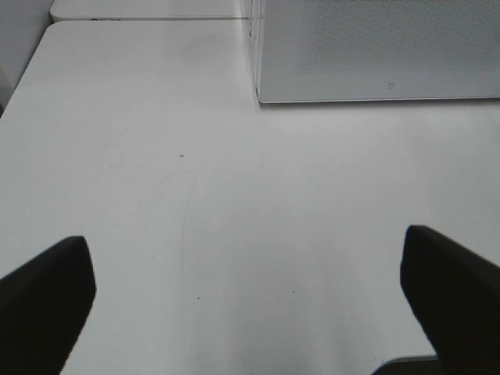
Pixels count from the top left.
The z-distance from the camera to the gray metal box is forty-eight centimetres.
